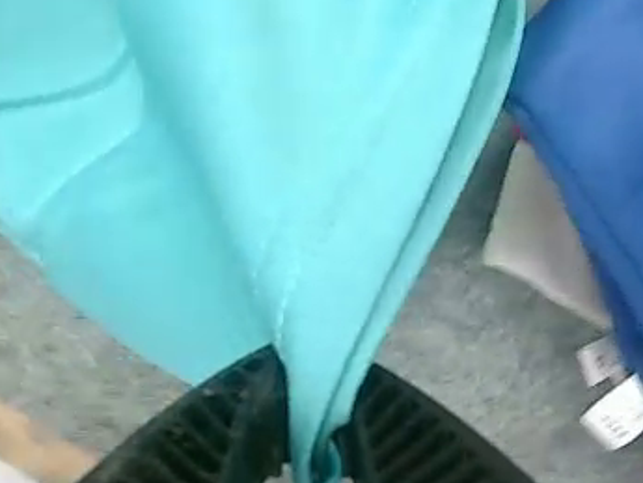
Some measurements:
deeper object, the point at column 520, row 358 vs the point at column 25, row 181: The point at column 520, row 358.
estimated depth of the point at column 535, row 271: 23 cm.
viewer distance to the point at column 565, row 150: 17 cm.
the point at column 54, row 144 depth value: 21 cm.
range to the point at column 384, row 455: 11 cm.
depth of the point at column 12, row 295: 24 cm.
est. distance the point at column 520, row 358 to the point at column 25, row 181: 15 cm.
true distance the point at column 535, row 271 to the point at column 12, row 295: 15 cm.
